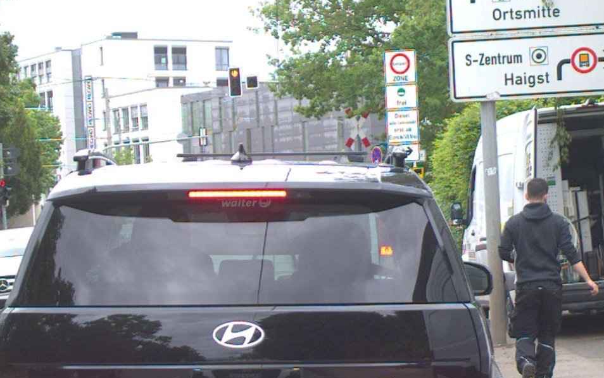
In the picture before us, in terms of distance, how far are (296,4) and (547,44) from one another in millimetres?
39657

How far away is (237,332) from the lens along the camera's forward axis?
7039mm

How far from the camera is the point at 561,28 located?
23.9m

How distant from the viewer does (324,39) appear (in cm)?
6351

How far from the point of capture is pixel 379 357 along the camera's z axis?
7.03m

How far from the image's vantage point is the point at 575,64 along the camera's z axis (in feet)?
78.1

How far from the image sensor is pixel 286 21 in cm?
6387

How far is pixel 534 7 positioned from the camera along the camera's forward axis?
23881mm

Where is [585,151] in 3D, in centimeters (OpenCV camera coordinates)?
(348, -46, 2665)

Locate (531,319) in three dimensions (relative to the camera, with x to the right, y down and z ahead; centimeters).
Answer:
(182, 103, 1718)

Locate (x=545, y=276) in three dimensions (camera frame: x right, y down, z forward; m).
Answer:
(1.93, 0.69, 17.14)

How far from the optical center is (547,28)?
2389cm

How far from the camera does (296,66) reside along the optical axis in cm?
6603
